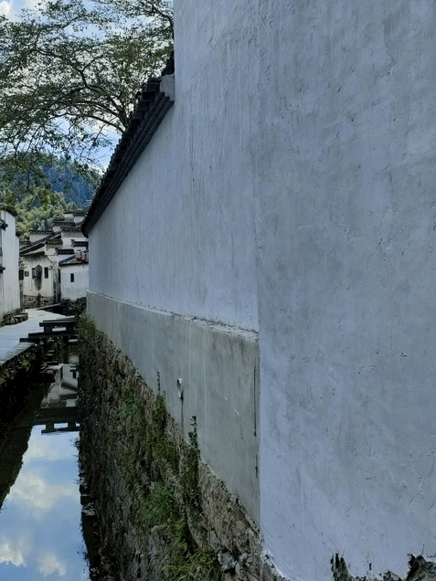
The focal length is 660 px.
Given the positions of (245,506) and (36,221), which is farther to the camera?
(36,221)

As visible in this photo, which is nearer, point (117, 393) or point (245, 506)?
point (245, 506)

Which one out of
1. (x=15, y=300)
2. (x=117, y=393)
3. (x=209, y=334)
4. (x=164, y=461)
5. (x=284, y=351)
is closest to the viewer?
(x=284, y=351)

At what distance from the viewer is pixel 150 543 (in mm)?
5354

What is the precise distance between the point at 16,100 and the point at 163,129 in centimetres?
913

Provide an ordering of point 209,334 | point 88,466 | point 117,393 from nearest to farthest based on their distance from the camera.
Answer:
point 209,334 → point 117,393 → point 88,466

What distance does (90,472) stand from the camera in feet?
39.7

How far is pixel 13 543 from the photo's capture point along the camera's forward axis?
33.0ft

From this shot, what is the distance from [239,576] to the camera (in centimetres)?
320

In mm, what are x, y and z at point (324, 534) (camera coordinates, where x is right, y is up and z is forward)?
(371, -850, 2325)

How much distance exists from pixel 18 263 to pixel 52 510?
29.2 meters

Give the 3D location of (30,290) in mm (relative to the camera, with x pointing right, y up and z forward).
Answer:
(-12494, 63, 45158)

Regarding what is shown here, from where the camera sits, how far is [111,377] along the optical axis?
33.1 ft

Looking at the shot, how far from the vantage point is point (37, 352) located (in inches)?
901

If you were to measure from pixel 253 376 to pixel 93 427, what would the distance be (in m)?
9.74

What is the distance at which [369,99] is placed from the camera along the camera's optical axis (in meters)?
1.94

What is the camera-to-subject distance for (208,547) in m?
3.77

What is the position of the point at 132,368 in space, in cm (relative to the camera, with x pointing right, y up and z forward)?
(-98, -90, 776)

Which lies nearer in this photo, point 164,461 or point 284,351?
point 284,351

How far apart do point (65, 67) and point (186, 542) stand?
13.0 meters

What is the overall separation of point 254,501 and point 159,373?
2.83 metres

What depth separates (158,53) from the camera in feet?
49.3

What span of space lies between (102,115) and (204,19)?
12.3 m
